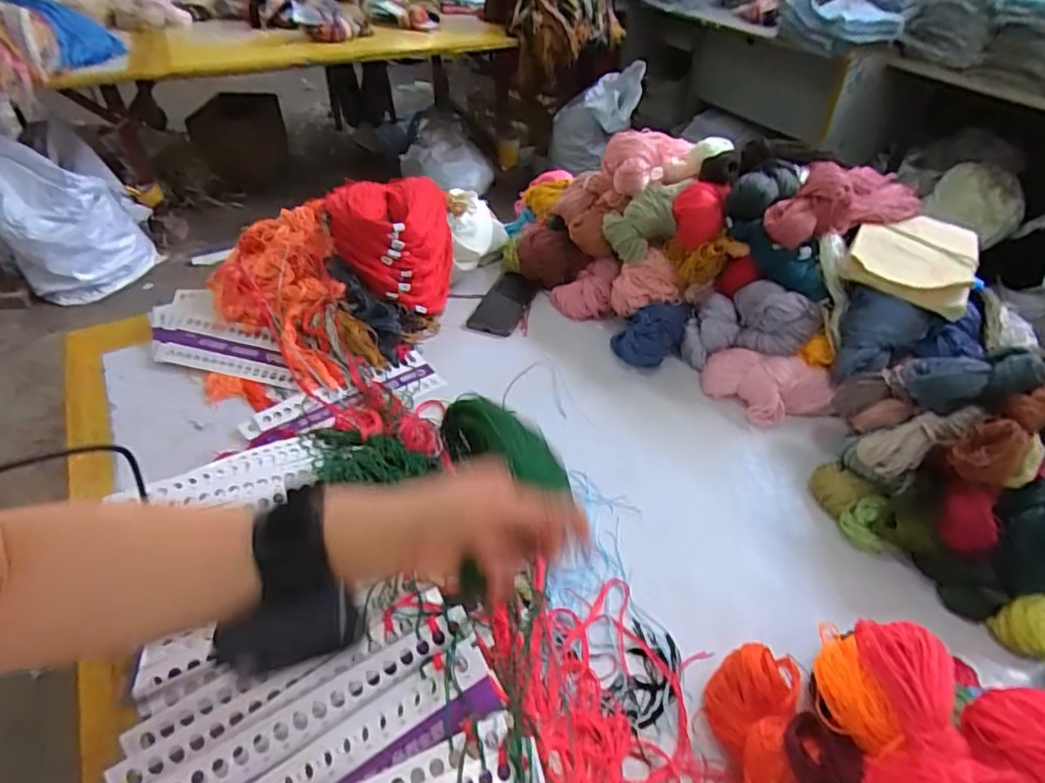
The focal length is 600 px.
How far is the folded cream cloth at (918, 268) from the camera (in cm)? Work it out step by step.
Opposite edges: (855, 234), (974, 281)
Actual size ~ 17.0 cm
Size in pixels = sqrt((974 - 855)**2 + (281 - 234)**2) = 128 px
Distance from the camera = focal length * actual size / size in pixels = 600 * 17.0 / 128 = 79.7 cm
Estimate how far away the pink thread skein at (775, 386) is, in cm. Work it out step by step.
Opposite edges: (699, 378), (834, 396)
Actual size ~ 18.2 cm
Size in pixels = sqrt((834 - 699)**2 + (396 - 378)**2) = 136 px
Distance from the camera = focal length * actual size / size in pixels = 600 * 18.2 / 136 = 80.3 cm
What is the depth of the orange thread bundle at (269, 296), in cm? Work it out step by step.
Opposite edges: (310, 200), (309, 393)
Actual size ~ 28.0 cm
Size in pixels = sqrt((310 - 309)**2 + (393 - 200)**2) = 193 px
Distance from the camera = focal length * actual size / size in pixels = 600 * 28.0 / 193 = 87.0 cm
